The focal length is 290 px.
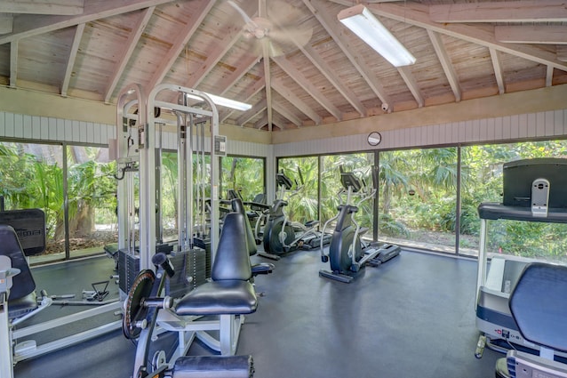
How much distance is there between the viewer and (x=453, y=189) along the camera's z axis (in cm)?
541

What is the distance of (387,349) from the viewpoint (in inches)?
97.1

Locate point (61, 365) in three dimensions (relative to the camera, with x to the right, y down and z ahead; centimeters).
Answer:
(-175, 139, 226)

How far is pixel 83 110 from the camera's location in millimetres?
5123

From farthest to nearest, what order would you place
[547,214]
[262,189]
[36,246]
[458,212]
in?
1. [262,189]
2. [458,212]
3. [36,246]
4. [547,214]

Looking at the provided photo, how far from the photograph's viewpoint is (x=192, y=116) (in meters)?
3.28

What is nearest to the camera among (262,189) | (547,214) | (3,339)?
(3,339)

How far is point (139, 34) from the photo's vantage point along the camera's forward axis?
3976 mm

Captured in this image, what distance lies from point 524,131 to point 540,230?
163cm

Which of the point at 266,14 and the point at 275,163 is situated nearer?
the point at 266,14

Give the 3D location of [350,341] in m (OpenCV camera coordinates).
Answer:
(0.61, 1.37, 2.59)

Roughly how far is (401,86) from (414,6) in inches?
84.0

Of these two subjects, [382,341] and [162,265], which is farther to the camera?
[382,341]

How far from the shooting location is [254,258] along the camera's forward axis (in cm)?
531

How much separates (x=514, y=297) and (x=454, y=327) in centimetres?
151

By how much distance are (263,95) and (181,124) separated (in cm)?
386

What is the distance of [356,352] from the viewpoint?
95.0 inches

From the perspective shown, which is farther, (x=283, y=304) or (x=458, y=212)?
(x=458, y=212)

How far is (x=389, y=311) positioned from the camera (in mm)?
3162

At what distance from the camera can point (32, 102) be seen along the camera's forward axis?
15.1 feet

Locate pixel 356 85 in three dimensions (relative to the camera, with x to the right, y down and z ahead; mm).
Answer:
(1481, -2082, 5793)

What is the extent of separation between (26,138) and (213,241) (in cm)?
387

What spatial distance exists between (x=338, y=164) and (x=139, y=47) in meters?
4.67
